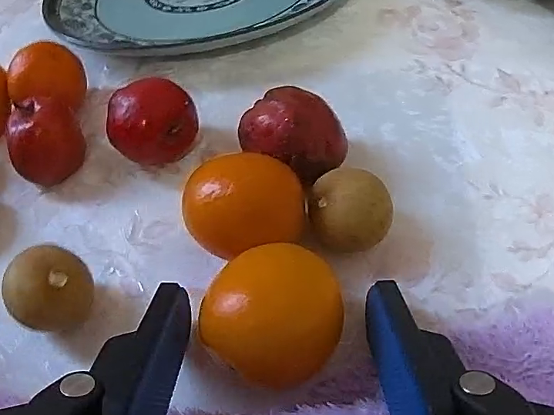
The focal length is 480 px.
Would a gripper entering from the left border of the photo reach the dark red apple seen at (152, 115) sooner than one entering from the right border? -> yes
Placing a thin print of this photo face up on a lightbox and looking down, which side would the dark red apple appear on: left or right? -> left
